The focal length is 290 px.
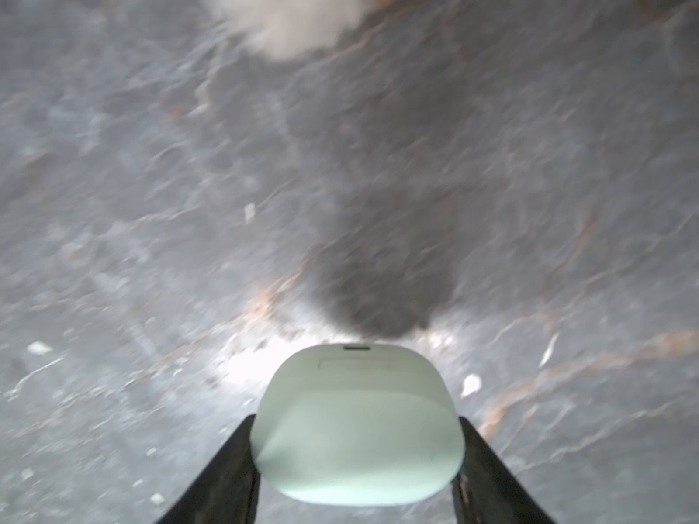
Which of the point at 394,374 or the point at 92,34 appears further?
the point at 92,34

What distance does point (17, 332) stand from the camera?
0.148 meters

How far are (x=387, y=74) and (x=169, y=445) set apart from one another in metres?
0.198

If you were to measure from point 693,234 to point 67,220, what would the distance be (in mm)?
232

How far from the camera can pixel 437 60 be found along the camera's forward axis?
0.088m

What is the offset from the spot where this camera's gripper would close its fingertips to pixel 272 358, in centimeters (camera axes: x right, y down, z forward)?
(-3.6, -1.0, 4.0)

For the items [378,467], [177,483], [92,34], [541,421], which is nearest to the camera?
[378,467]

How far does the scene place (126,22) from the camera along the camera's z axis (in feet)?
0.315

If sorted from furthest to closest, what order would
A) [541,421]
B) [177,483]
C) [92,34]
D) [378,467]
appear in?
1. [177,483]
2. [541,421]
3. [92,34]
4. [378,467]

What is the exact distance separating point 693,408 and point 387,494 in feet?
0.444

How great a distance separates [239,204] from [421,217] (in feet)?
0.221

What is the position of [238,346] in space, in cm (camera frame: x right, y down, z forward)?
(-5.0, 3.6, 13.4)

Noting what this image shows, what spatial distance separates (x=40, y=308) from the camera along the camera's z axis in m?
0.141

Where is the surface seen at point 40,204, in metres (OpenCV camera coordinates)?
(-0.125, -0.022, 0.122)

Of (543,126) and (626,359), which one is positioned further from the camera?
(626,359)

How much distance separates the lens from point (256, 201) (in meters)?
0.110

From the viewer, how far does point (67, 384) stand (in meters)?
0.156

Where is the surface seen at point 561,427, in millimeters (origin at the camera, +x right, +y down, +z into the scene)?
(94, 69, 127)

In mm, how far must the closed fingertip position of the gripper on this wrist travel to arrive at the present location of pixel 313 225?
67

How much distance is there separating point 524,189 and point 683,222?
2.08 inches

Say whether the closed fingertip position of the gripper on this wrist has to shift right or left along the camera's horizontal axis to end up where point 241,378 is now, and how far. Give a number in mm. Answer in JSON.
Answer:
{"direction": "left", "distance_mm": 52}

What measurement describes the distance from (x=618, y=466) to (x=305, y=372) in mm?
157

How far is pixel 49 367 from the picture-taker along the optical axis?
6.06 inches

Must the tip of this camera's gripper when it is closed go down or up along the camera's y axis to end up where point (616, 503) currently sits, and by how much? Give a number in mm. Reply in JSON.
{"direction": "down", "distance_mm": 59}

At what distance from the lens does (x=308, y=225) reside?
0.111m

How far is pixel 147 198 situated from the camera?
116 millimetres

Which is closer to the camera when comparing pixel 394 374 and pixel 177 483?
pixel 394 374
